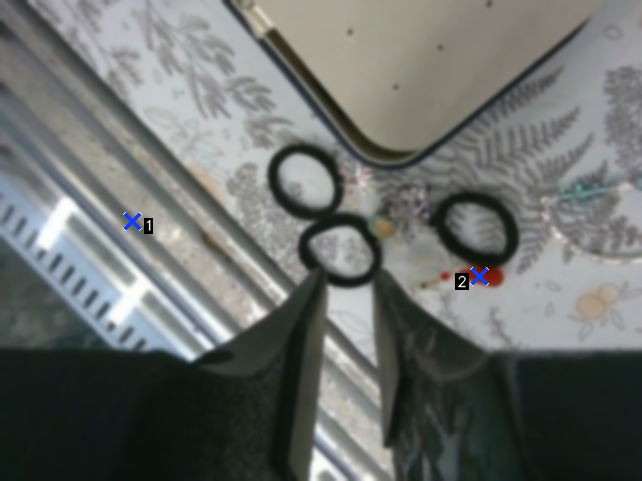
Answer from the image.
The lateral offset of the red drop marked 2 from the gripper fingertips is 6.0 centimeters right.
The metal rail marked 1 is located 16.5 centimeters from the end effector's fingertips.
